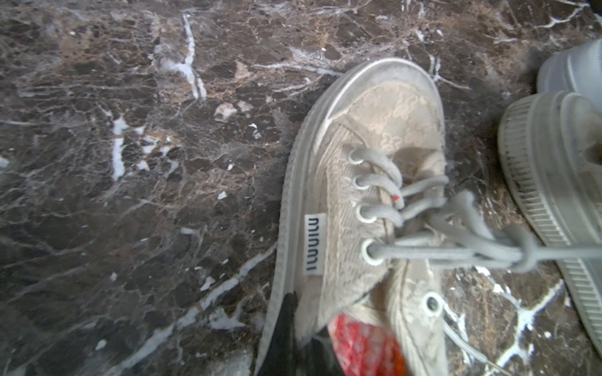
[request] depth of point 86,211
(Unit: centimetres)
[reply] Roughly 12.2 centimetres.
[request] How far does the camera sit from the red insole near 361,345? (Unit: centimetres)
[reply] Roughly 8.4 centimetres.
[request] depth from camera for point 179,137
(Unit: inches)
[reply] Roughly 5.7 inches.
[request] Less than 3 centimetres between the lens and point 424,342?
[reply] No.
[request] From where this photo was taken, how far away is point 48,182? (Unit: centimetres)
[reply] Roughly 12.1 centimetres.
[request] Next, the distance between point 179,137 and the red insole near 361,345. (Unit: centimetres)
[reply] Roughly 15.1 centimetres.
